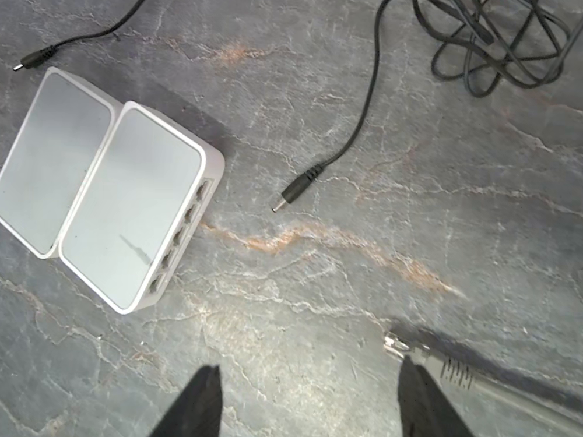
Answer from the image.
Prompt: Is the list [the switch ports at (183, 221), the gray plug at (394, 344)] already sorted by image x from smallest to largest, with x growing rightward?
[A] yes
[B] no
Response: A

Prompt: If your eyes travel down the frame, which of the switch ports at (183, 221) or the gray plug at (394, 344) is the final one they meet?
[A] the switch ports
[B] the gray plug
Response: B

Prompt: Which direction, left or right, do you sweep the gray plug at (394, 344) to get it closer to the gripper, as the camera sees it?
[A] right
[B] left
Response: B

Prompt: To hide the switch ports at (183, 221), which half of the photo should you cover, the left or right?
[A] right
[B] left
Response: B

